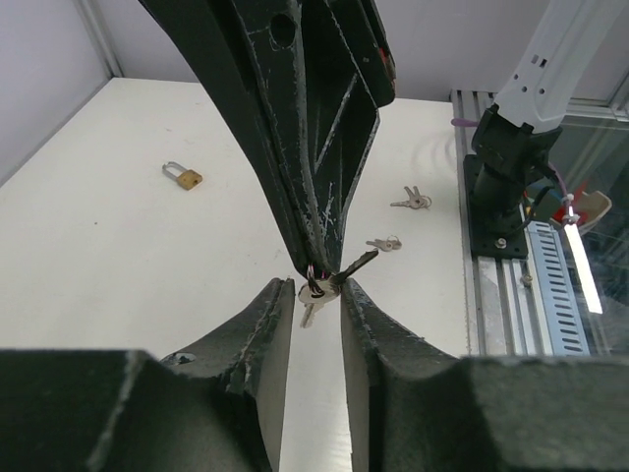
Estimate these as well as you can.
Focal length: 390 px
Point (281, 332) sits 11 cm from the camera.
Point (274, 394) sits 9 cm from the camera.
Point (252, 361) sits 7 cm from the camera.
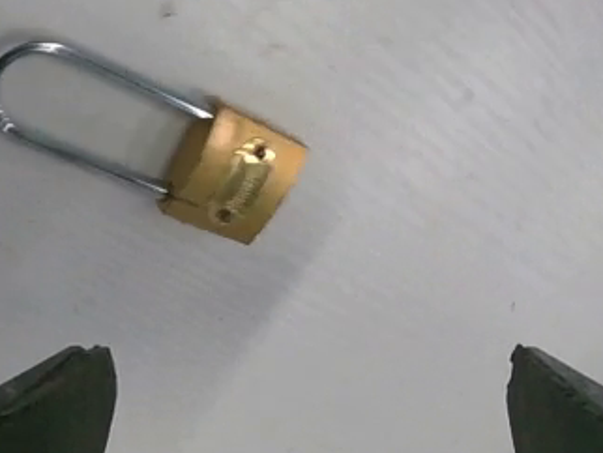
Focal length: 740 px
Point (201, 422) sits 22 cm from the camera.
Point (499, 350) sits 27 cm from the camera.
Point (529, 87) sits 22 cm from the camera.
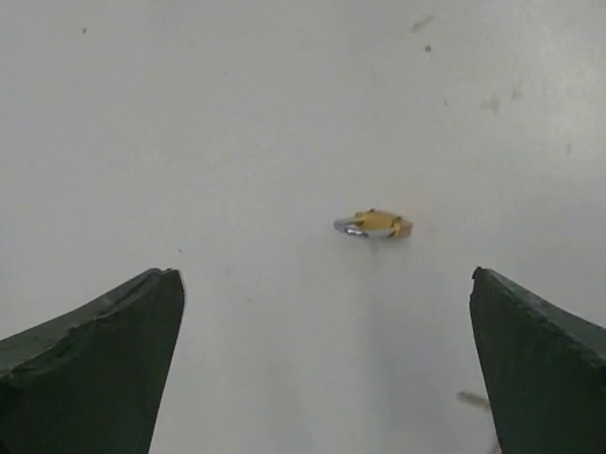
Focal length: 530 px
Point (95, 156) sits 45 cm from the camera.
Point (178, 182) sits 41 cm from the camera.
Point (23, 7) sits 48 cm from the camera.
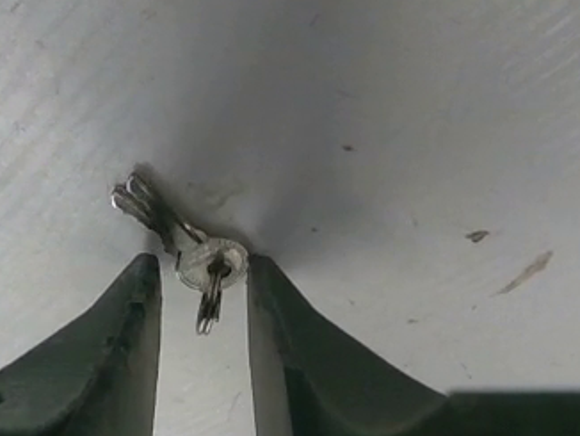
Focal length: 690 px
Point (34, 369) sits 8 cm from the camera.
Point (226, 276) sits 15 cm from the camera.
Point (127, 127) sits 13 cm from the camera.
